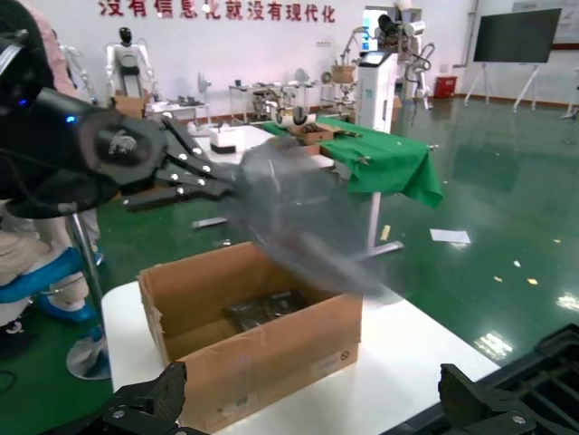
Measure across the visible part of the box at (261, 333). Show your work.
True size ≈ 28.7 cm
Endpoints: (231, 246), (284, 396)
Apparent size = √((284 − 231)² + (396 − 246)²) = 159 px
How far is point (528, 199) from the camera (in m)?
3.189
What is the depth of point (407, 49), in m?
3.082
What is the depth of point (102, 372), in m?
1.525
